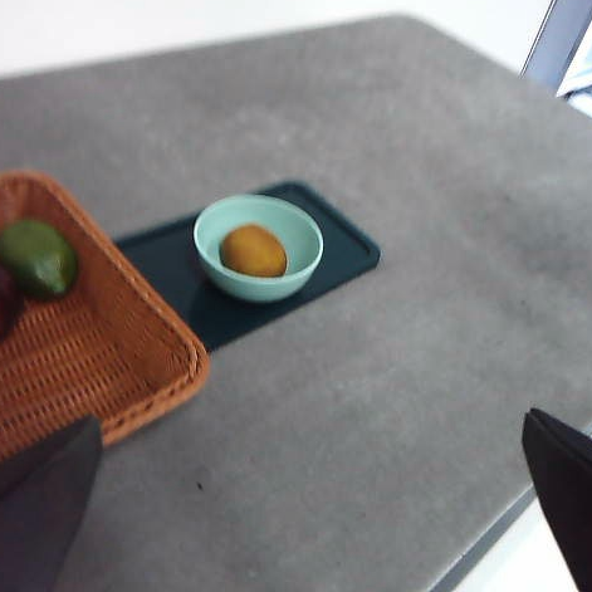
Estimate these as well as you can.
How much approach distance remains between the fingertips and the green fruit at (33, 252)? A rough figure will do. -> about 34 cm
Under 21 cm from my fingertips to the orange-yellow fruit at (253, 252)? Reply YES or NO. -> NO
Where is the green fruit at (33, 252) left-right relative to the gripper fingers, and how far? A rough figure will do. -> 23 cm left
